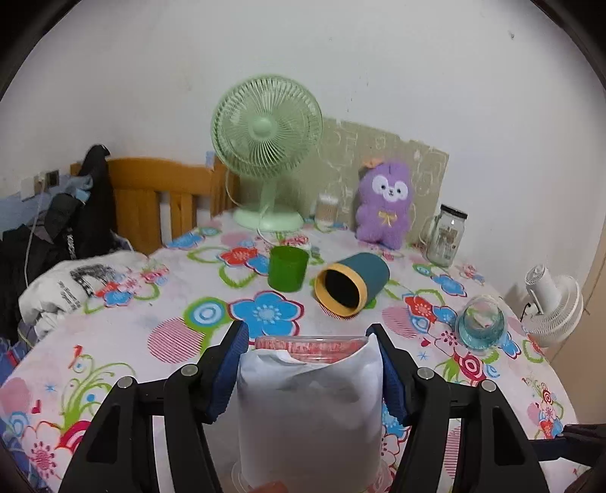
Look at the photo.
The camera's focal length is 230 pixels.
How far from the green cup near [288, 267] is the white paper label near [308, 409]?
1: 13.0 cm 2: 21.9 cm

2

camera to the wooden chair near [159, 189] distance pls
1: 62.6 cm 2: 88.7 cm

1

Which is farther out, the white paper label near [308, 409] or the green fan near [265, 144]?
1: the green fan 2: the white paper label

1

What's the camera's distance to the green cup near [288, 267]?
1: 2.8 cm 2: 6.1 cm 3: 29.0 cm 4: 13.3 cm

3

What's the depth of pixel [166, 247] in this frame?
1: 21.1 cm 2: 35.4 cm 3: 99.7 cm 4: 59.4 cm

2

Give the depth of pixel [402, 398] relative to the camera.
1: 6.8 cm 2: 3.6 cm

1

how about pixel [142, 218], is it farther than 150 cm from the camera
1: Yes 2: No

2

Compare pixel [219, 235] with pixel [403, 232]: which one is closer to the camera?
1: pixel [219, 235] 2: pixel [403, 232]

1

